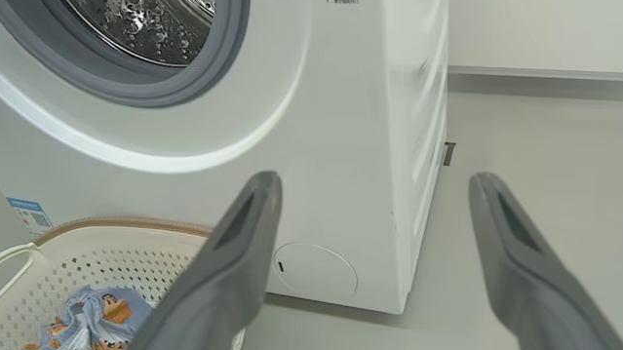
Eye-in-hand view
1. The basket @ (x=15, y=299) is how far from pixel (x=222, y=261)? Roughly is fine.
0.63 metres
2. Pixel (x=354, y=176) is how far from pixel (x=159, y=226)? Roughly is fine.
0.28 metres
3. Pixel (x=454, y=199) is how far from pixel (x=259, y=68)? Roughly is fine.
0.46 metres
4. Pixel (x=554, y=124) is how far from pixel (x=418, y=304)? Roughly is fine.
0.53 metres
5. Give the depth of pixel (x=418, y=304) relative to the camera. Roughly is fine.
0.64 metres
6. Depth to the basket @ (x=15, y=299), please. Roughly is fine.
0.60 metres
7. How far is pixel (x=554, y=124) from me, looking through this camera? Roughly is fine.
0.93 metres
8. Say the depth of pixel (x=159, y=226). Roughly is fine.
0.62 metres
